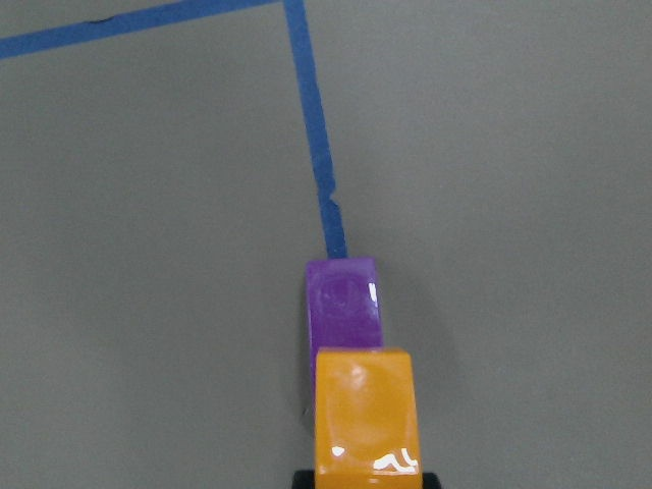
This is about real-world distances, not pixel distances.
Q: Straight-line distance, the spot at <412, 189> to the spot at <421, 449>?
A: The distance of the spot at <412, 189> from the spot at <421, 449> is about 12.5cm.
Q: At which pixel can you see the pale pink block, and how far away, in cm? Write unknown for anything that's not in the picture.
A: unknown
